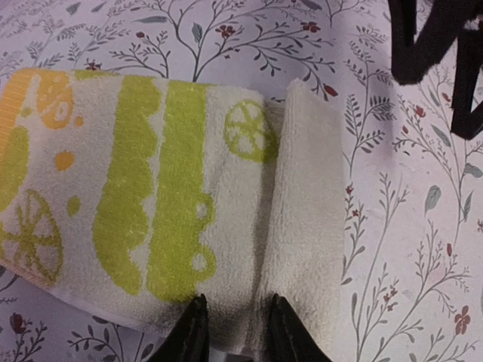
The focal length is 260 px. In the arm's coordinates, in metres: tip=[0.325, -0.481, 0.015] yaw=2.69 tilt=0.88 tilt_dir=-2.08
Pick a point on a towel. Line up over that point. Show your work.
Towel: at (139, 181)
Spot straight below the gripper: (240, 307)
Offset right in the image ≈ -0.045 m
Offset up in the image ≈ 0.051 m
Image right, in the arm's axes = (cos(yaw), sin(yaw)) = (cos(2.69), sin(2.69)) = (-0.900, 0.436)
Image up, in the arm's axes = (-sin(yaw), cos(yaw)) = (-0.436, -0.900)
Move = offset right × image right + offset up × image up = -0.045 × (-0.900, 0.436) + 0.051 × (-0.436, -0.900) = (0.018, -0.066) m
New position = tip + move = (0.325, -0.481) + (0.018, -0.066) = (0.343, -0.547) m
Distance to move = √(0.018² + (-0.066)²) = 0.068 m
Lined up before the move (within 0.02 m)? 0.068 ≥ 0.02, so no
